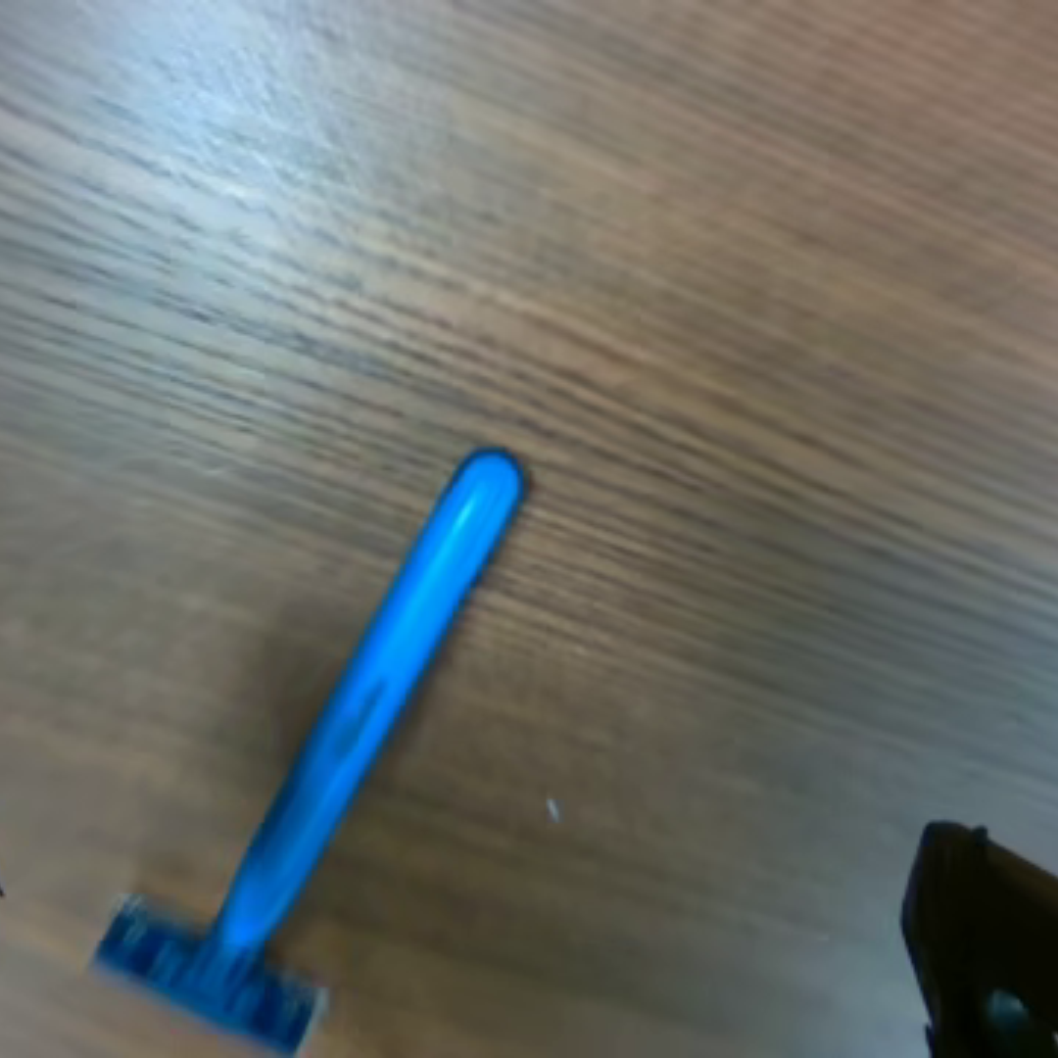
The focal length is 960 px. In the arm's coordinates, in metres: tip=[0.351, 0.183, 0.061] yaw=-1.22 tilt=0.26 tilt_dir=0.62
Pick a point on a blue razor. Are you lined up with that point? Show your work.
Blue razor: pixel (207, 971)
Where the gripper would land: (476, 652)
Offset right in the picture ≈ -0.046 m
Offset up in the picture ≈ -0.058 m
Picture right, in the arm's axes = (cos(yaw), sin(yaw)) = (cos(-1.22), sin(-1.22)) = (0.344, -0.939)
Picture up, in the arm's axes = (-sin(yaw), cos(yaw)) = (0.939, 0.344)
Move = offset right · picture right + offset up · picture up = -0.046 · (0.344, -0.939) + (-0.058) · (0.939, 0.344) = (-0.070, 0.023) m
New position = tip + move = (0.351, 0.183) + (-0.070, 0.023) = (0.281, 0.206) m
Distance to move = √((-0.070)² + 0.023²) = 0.074 m
Lined up (within 0.02 m)? 0.074 ≥ 0.02, so no
